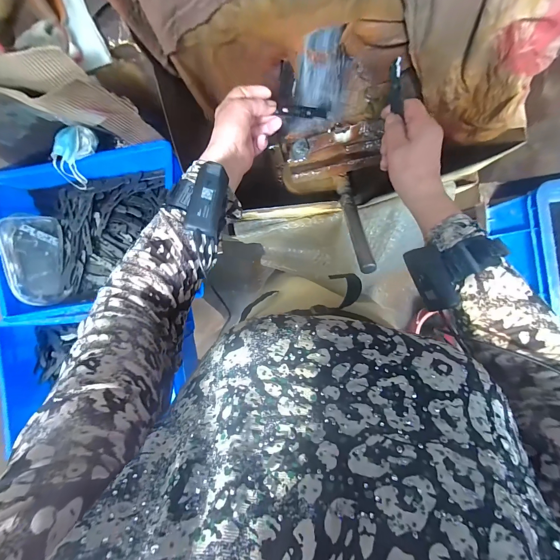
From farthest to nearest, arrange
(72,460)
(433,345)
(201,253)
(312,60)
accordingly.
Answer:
(312,60), (201,253), (433,345), (72,460)

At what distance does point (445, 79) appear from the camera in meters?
0.454

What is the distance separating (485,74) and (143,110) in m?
0.539

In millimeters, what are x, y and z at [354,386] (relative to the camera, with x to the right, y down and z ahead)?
(50, 72, 188)

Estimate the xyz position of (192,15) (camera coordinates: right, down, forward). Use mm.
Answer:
(-105, -316, 333)

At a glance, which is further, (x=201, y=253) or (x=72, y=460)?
(x=201, y=253)

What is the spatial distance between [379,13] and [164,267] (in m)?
0.439

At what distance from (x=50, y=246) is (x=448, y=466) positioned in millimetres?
784

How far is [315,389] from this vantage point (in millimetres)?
187

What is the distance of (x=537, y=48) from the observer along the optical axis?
0.356 m

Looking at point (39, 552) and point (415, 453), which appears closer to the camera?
point (39, 552)

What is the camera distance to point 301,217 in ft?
1.734

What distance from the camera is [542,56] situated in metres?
0.355

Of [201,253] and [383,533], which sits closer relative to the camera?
[383,533]

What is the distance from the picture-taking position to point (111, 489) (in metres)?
0.146

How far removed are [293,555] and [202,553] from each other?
4.2 centimetres

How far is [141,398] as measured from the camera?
0.202 meters

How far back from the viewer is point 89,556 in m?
0.123

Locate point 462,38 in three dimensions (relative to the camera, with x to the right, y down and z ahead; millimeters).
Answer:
(265, -350, 405)

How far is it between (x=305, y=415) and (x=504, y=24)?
508 mm

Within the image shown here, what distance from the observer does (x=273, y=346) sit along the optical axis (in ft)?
0.683

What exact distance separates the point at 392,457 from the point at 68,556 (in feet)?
0.532

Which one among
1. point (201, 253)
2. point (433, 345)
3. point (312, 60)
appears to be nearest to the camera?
point (433, 345)
